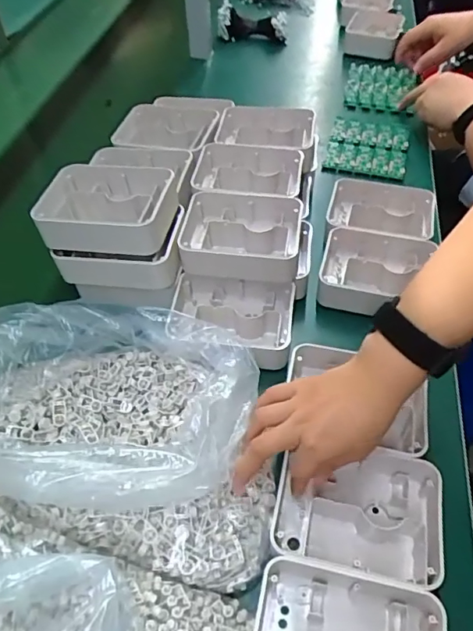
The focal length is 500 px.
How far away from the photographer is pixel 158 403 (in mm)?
481

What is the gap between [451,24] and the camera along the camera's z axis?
0.819m

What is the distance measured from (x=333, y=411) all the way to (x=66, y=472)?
204mm

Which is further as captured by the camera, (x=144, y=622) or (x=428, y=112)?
(x=428, y=112)

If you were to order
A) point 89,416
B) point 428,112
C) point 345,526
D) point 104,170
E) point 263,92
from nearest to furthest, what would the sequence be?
point 345,526 < point 89,416 < point 104,170 < point 428,112 < point 263,92

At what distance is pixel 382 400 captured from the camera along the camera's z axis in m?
0.365

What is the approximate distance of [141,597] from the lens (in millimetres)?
344

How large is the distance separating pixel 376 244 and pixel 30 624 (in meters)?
0.489

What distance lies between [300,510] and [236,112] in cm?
51.0

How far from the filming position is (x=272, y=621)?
37.3 cm

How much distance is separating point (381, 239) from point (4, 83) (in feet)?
2.914

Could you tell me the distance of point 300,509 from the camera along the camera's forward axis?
42.1 centimetres

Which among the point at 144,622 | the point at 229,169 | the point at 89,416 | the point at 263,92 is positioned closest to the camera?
the point at 144,622

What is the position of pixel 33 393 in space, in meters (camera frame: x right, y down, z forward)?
(-0.191, 0.073, 0.467)

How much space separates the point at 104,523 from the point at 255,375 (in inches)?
6.67

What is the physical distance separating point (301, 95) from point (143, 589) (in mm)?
806

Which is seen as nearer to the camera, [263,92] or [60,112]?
[60,112]

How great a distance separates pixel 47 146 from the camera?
77.5cm

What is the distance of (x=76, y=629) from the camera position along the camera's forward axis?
1.080 feet

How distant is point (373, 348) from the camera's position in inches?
14.77

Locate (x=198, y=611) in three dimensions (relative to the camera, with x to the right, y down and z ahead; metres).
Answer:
(-0.027, 0.210, 0.354)

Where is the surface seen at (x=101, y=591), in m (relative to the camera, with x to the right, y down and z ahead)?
(-0.082, 0.166, 0.301)

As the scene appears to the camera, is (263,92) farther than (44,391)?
Yes
